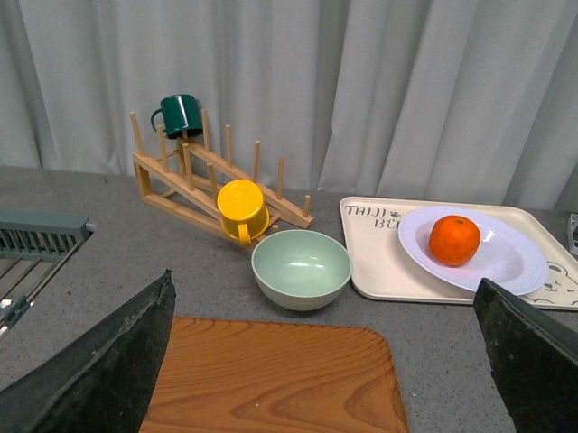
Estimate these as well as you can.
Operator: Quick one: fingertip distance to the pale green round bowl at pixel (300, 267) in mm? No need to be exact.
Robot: 444
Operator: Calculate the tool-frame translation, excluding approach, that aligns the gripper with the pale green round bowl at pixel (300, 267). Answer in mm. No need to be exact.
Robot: 8 right, then 264 down
